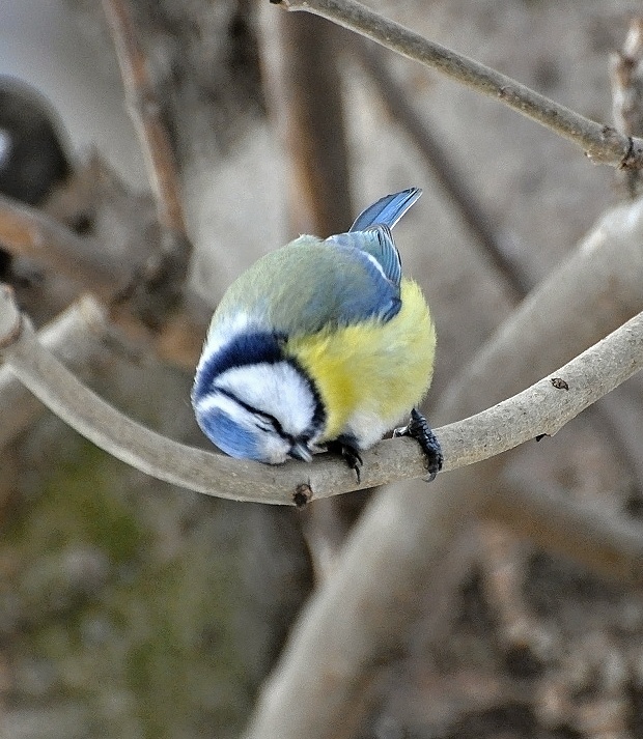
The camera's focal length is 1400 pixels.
[INFO] breadth of the blue tit (centimeters): 7.2
[INFO] camera-to-blue tit distance (centimeters): 37.1
